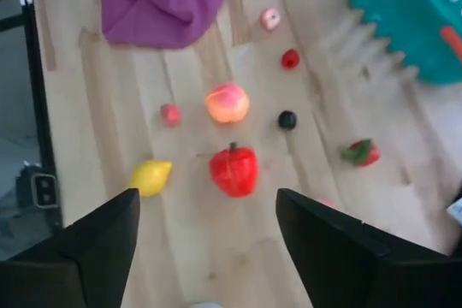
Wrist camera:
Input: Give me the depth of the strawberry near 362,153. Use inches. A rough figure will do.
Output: 13 inches.
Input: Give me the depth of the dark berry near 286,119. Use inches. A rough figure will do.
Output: 14 inches.
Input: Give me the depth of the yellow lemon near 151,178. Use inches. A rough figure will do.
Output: 13 inches.
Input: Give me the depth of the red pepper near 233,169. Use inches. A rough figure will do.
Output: 13 inches.
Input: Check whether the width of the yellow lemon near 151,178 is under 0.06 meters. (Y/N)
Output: Y.
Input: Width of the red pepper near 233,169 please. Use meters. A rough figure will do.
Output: 0.06 meters.
